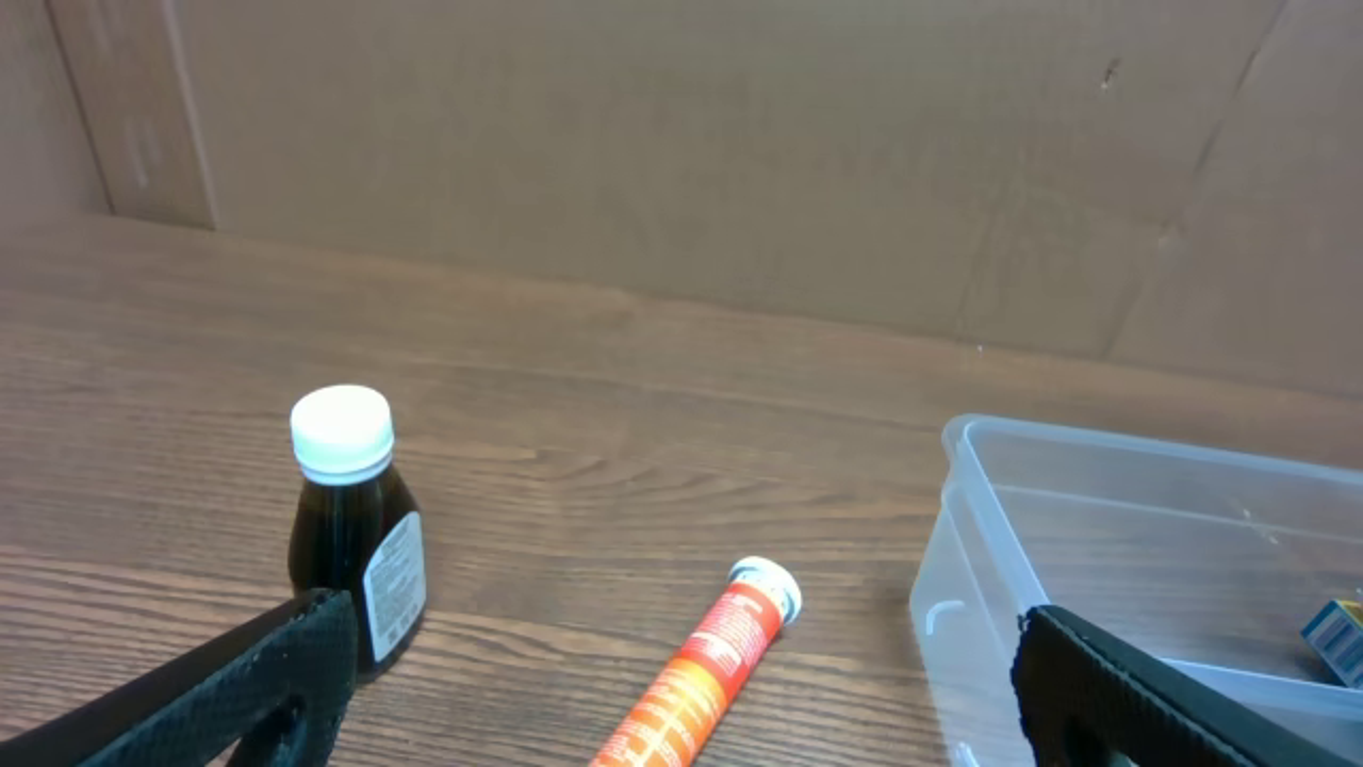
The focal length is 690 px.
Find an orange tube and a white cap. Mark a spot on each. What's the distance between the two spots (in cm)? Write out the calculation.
Orange tube: pixel (661, 736), depth ≈ 22.6 cm
White cap: pixel (343, 418), depth ≈ 21.6 cm
Difference across the image ≈ 14.4 cm
Depth difference = 22.6 − 21.6 = 1.0 cm
Straight-line distance = √(difference across the image² + depth difference²) = √(14.4² + 1.0²) = 14.4 cm
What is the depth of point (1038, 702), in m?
0.090
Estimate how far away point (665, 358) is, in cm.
51.8
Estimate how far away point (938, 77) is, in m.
0.519
